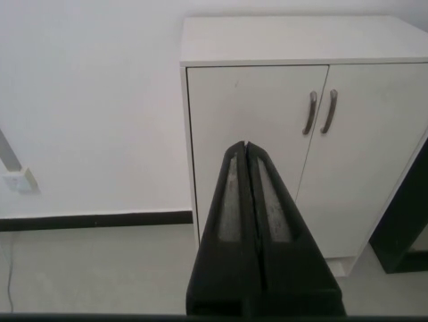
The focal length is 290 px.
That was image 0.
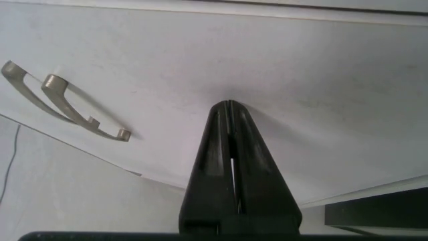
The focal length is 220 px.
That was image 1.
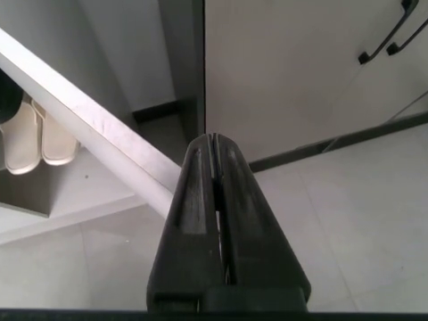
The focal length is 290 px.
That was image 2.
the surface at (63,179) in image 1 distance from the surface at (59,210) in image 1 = 0.13 m
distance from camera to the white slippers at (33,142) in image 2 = 0.60 m
